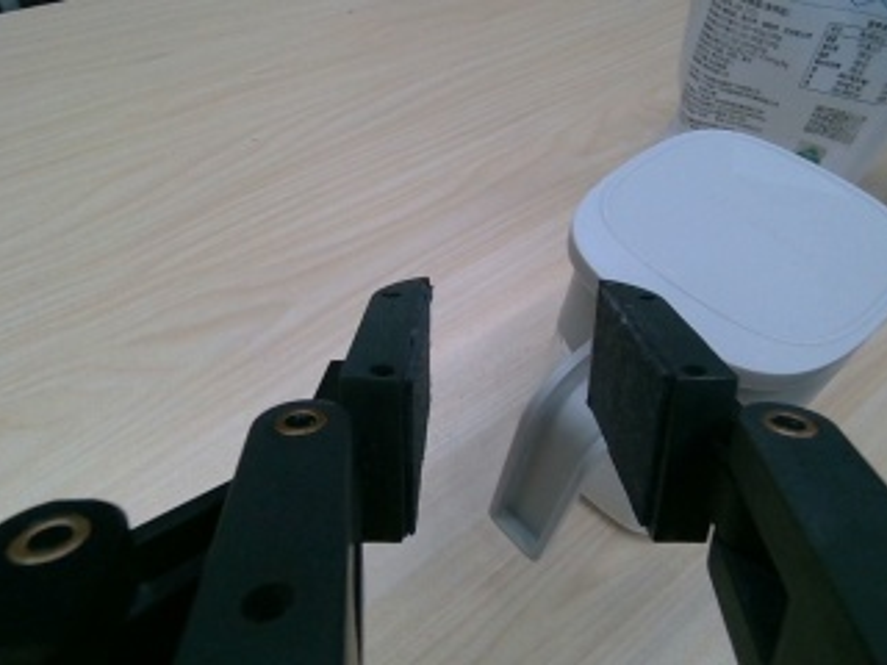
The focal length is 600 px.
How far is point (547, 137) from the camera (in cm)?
37.6
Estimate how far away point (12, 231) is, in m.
0.291
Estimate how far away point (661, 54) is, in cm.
45.9
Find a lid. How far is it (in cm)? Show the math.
Pixel: (722, 223)
Endpoints: (625, 165), (869, 333)
Span in pixels = sqrt((869 - 625)^2 + (333 - 165)^2) = 296 px
Physical span ≈ 7.3 cm
Distance = focal length * physical span / span in pixels = 600 * 7.3 / 296 = 14.8 cm
